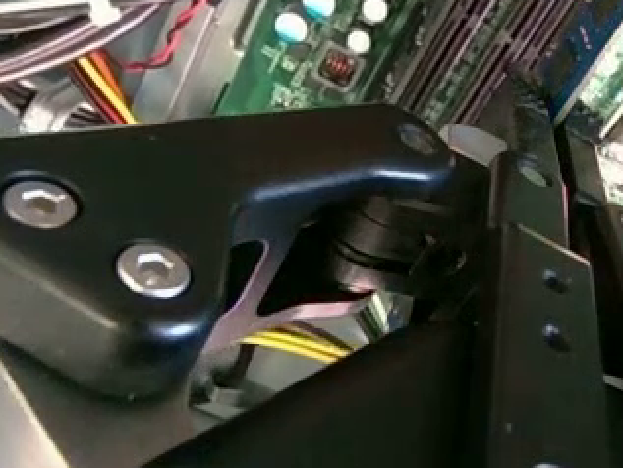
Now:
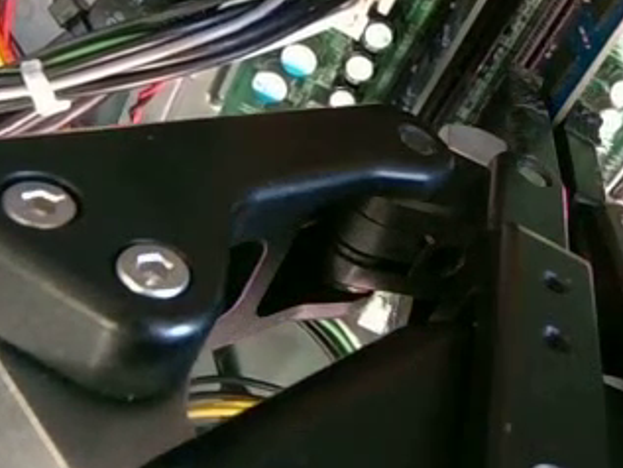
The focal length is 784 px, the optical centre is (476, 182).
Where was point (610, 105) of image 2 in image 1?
[606, 50]
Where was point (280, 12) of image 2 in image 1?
out of view
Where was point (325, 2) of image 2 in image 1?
out of view
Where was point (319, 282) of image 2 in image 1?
on the gripper
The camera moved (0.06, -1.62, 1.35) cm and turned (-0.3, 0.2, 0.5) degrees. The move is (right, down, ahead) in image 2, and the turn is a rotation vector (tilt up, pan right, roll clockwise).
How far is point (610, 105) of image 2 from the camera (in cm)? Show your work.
Same point in image 1: (606, 50)
Lens distortion: small
Without the rotation = (606, 50) rotated by (0.3, -0.2, -0.5) degrees = (602, 45)
Shift in y = 45 - 105 = -60 px
Pixels from centre = 45 - 182 = -137 px
Depth = (focal length × move down - pixels from centre × move ahead) / shift = (784 × (-1.62) - (-137) × 1.35) / (-60) = (-1270.08 - (-184.95)) / (-60) = -1085.13 / (-60) = 18.1 cm
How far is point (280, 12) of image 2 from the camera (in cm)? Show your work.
Same point in image 1: out of view, so can't triangulate
Depth ≈ 12.5 cm
